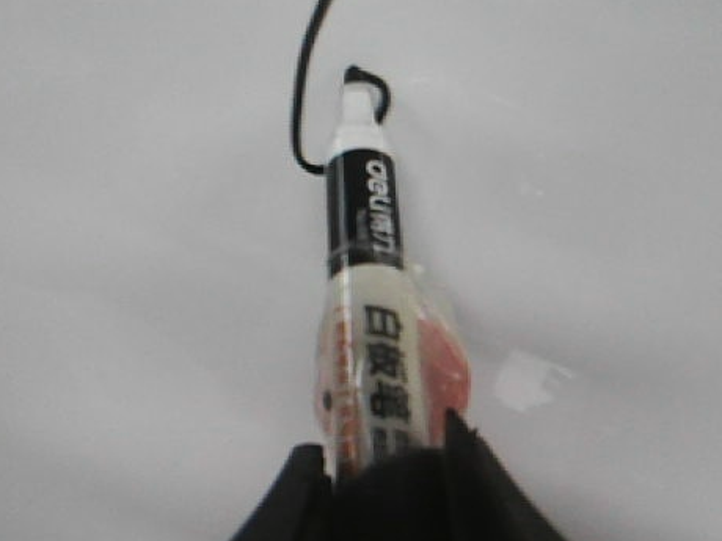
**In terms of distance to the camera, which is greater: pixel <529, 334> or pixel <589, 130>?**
Pixel <529, 334>.

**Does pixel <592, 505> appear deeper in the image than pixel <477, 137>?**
Yes.

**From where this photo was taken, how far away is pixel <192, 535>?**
~29.5 cm.

